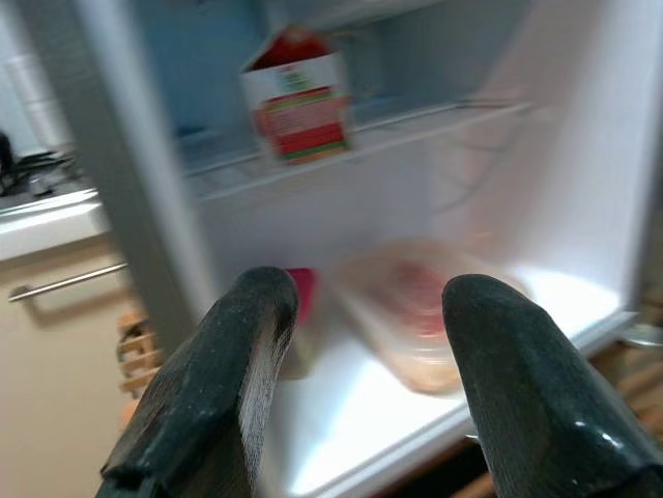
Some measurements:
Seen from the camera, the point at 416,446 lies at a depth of 309 millimetres.
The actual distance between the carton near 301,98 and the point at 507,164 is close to 233 millimetres.
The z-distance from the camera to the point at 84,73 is 171 millimetres.
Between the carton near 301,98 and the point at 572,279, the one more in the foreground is the carton near 301,98.
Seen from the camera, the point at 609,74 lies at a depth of 313 millimetres.
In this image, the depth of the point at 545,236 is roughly 408 millimetres.
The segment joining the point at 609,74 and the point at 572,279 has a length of 183 millimetres.
